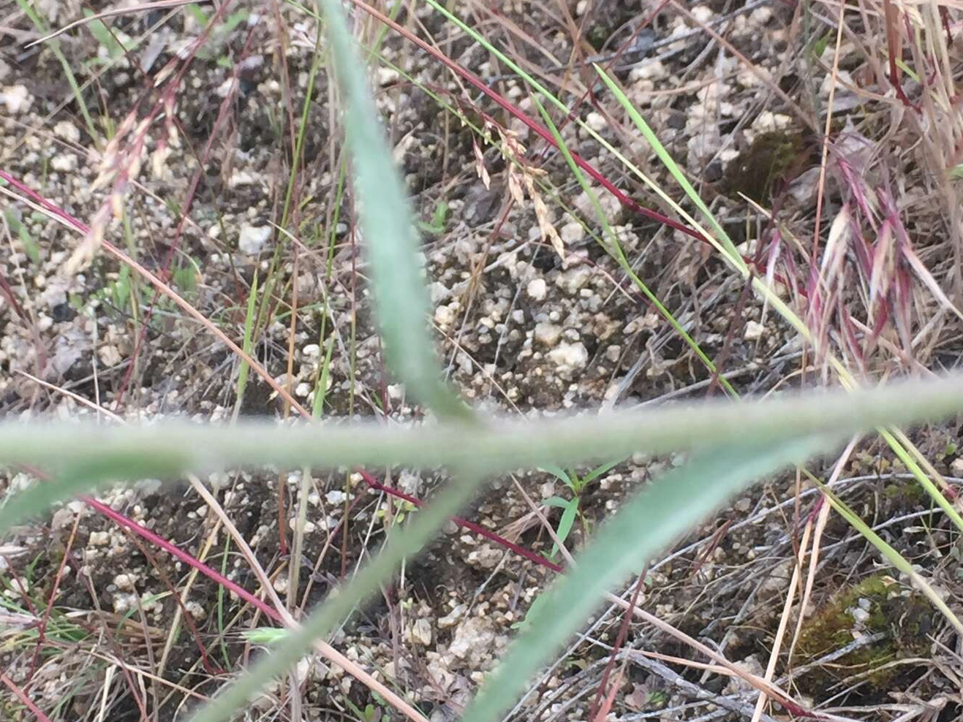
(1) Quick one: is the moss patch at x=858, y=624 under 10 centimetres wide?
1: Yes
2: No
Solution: 1
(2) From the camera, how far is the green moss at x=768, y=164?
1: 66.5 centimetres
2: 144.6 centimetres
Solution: 1
